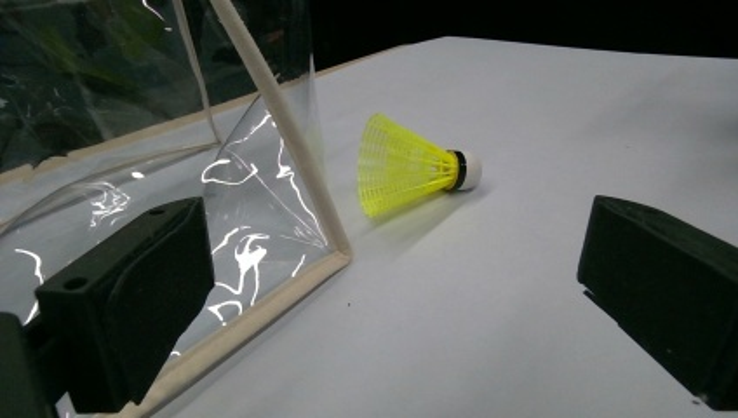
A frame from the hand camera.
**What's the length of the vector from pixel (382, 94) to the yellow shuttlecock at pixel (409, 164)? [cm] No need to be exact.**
Roughly 24 cm

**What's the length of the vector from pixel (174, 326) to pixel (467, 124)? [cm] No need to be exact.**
Roughly 33 cm

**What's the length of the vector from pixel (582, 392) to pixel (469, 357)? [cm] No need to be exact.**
Roughly 4 cm

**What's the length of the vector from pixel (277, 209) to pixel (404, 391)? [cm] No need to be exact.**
Roughly 15 cm

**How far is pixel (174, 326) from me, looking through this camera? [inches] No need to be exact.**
Roughly 3 in

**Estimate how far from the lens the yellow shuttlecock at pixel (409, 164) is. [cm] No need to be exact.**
Roughly 24 cm

